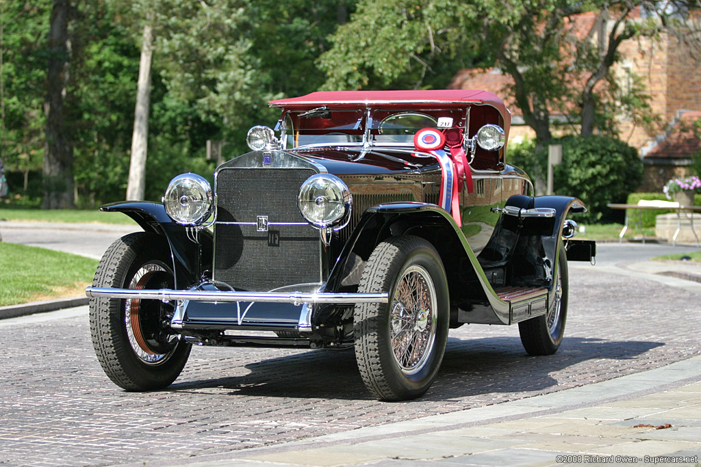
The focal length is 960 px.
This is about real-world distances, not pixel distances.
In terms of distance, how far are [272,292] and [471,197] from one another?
228 cm

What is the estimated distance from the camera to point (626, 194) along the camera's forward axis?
107 feet

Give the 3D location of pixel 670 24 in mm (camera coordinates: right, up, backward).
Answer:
(9534, 6220, -28578)

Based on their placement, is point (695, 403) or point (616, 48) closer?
point (695, 403)

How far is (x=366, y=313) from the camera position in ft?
19.4

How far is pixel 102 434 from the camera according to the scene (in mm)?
5258

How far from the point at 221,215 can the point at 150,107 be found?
132 ft

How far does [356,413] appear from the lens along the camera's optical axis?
19.2 feet

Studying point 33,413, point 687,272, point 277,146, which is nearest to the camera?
point 33,413

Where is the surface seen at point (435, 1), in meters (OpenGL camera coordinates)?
(2.44, 6.65, -27.48)

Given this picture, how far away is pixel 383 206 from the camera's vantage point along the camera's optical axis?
5984 mm

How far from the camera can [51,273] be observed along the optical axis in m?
13.7

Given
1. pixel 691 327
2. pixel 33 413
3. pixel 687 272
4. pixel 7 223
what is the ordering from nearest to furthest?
pixel 33 413 < pixel 691 327 < pixel 687 272 < pixel 7 223

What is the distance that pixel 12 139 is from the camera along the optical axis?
44156 millimetres

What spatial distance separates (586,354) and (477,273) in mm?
2060

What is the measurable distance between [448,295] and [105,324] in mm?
2375

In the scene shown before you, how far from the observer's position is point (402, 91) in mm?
8195

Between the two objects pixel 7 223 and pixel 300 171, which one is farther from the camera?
pixel 7 223

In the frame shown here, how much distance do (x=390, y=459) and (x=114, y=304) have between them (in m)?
2.71

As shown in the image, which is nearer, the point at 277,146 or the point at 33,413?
the point at 33,413

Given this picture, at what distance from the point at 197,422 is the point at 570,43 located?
28.5 m

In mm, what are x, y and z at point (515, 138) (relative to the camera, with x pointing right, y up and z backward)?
(6743, 3881, -39125)

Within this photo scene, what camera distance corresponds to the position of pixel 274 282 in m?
6.38
